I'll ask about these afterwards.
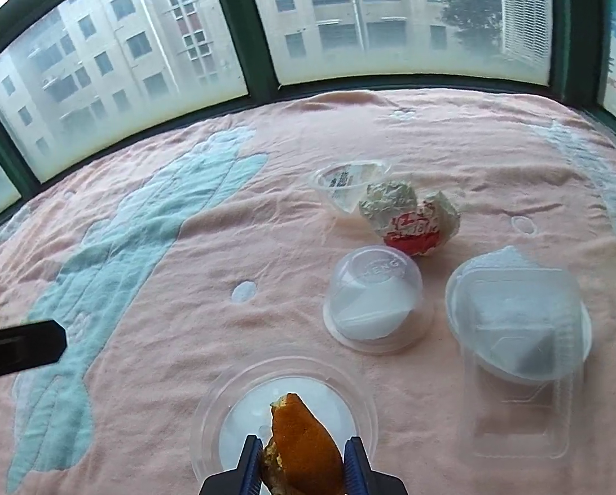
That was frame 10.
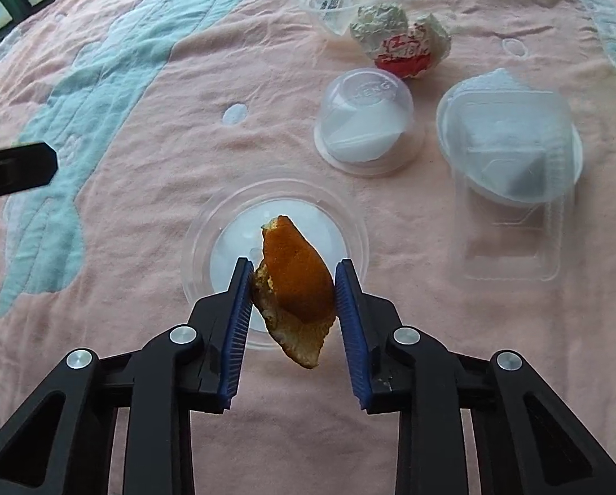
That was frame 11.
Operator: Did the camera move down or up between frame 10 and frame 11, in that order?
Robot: Down.
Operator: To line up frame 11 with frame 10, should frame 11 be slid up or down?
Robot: Down.
